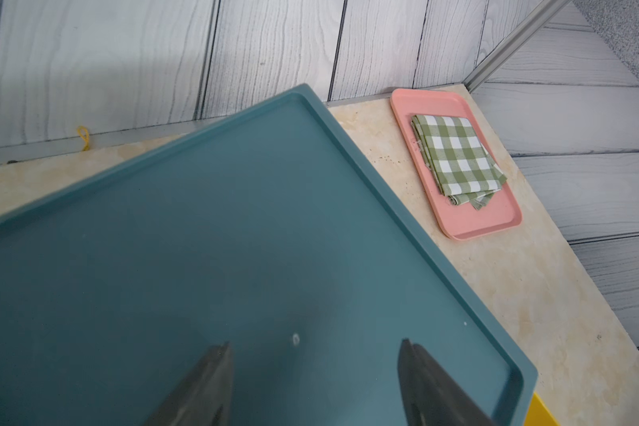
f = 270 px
1. In this image, how far are the gripper's fingertips from the blue case seen at (247, 237)? Measure in millimeters. Digits only.
53
